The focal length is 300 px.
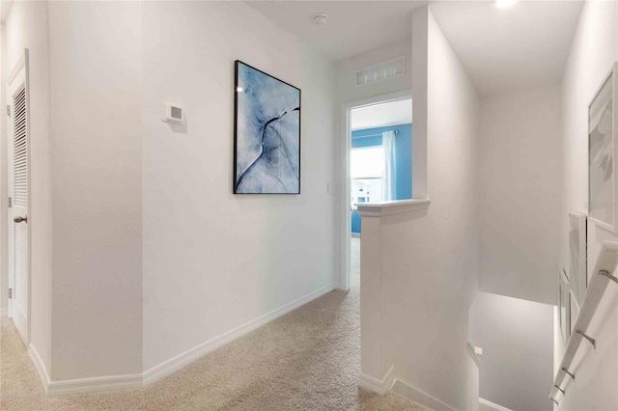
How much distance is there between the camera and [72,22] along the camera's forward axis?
149 cm

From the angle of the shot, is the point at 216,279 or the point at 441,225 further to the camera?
the point at 441,225

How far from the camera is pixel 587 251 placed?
1740mm

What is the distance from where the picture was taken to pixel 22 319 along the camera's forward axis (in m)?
2.14

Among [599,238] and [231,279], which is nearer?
[599,238]

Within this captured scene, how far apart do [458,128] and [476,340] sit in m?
3.50

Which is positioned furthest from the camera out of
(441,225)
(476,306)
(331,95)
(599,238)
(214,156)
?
(476,306)

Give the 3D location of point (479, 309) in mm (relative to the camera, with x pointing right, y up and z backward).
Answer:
(2398, -1461, -4184)

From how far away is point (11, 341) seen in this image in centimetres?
208

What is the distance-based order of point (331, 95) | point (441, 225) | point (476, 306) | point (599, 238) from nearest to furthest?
point (599, 238)
point (441, 225)
point (331, 95)
point (476, 306)

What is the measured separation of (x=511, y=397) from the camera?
471 centimetres

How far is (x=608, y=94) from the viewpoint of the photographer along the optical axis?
1.31m

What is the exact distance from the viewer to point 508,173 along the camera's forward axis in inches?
143

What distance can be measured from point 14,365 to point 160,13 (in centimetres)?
227

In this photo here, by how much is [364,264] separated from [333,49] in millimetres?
2249

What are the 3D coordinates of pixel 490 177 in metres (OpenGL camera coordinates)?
(2.29, 0.36, -3.76)

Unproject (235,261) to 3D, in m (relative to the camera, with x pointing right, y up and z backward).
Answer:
(-0.54, -0.42, -2.19)

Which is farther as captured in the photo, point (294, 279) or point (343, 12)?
point (294, 279)

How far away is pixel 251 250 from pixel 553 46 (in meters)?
3.12

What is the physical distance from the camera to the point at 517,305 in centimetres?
456

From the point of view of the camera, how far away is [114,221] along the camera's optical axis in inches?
62.2

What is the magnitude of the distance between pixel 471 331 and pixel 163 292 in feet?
12.4

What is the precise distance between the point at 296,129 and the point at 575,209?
91.6 inches
